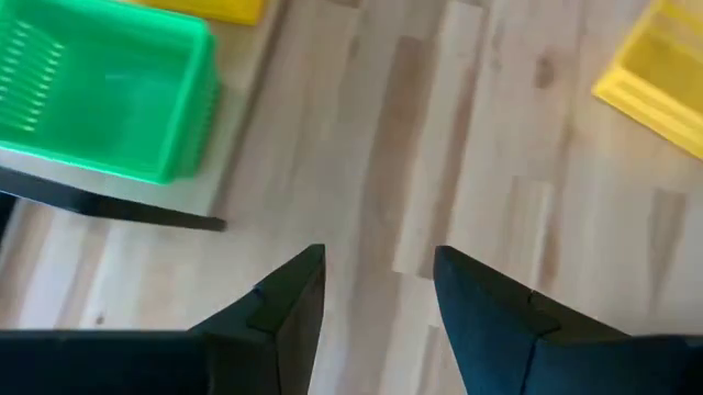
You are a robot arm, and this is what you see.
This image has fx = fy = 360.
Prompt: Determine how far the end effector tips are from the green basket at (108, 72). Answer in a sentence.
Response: I estimate 32.0cm.

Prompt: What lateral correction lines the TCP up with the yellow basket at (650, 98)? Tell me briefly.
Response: Close to 24.0cm right.

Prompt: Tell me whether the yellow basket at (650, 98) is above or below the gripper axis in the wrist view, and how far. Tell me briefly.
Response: Around 3.5cm up, I think.

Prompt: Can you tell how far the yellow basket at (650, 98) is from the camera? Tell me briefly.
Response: 29.7cm from the camera.

